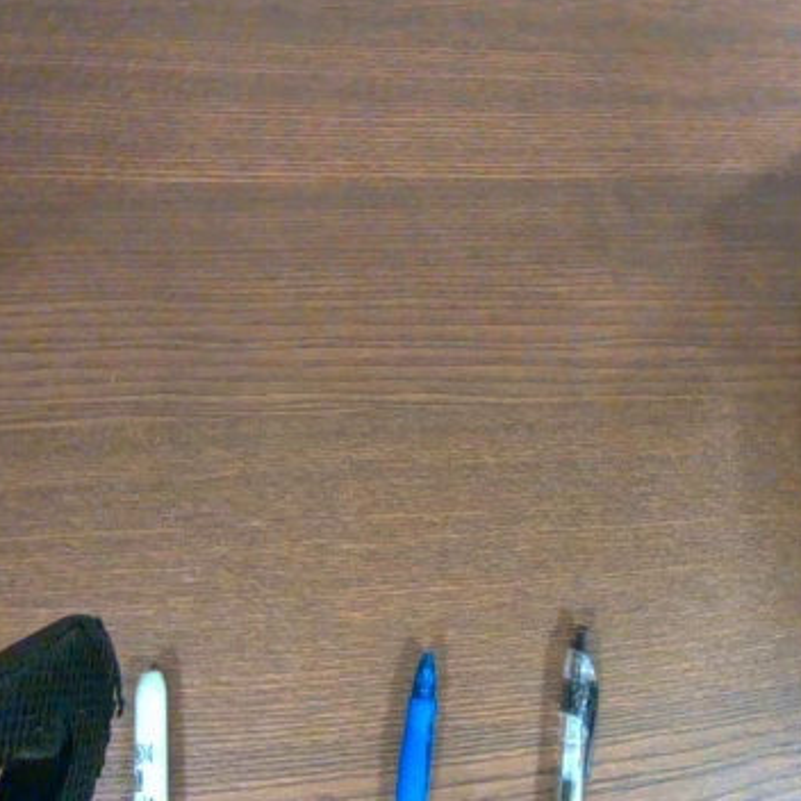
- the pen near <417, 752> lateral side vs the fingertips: left
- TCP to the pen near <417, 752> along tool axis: 0.12 m
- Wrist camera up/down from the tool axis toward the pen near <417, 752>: down
